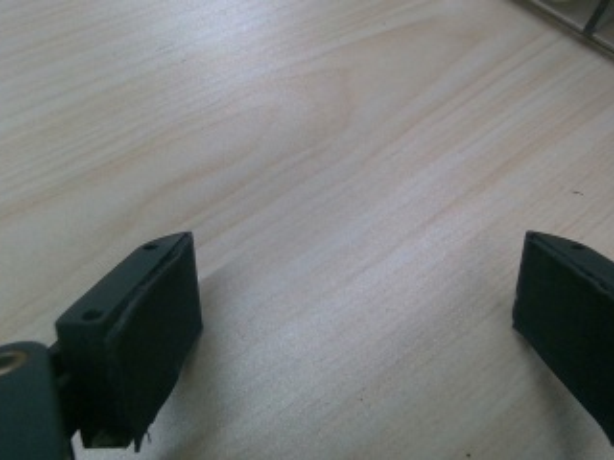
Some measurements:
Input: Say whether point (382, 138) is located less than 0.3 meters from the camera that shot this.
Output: Yep.
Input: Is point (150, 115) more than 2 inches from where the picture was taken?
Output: Yep.
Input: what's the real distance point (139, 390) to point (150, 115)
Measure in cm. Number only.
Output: 9.9
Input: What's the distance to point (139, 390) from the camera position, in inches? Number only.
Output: 2.6
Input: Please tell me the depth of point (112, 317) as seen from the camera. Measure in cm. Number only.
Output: 6.3
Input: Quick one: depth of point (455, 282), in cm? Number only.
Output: 10.8
